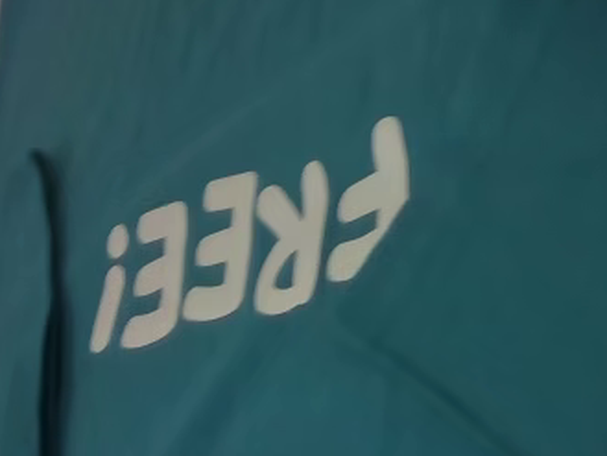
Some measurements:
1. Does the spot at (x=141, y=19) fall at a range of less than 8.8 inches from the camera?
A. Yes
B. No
B. No
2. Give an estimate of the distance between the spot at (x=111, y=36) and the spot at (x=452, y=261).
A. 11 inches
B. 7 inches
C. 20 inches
A. 11 inches
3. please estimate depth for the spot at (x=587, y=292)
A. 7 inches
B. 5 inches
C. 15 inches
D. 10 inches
D. 10 inches
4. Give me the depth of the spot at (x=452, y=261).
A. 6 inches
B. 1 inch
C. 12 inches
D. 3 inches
C. 12 inches
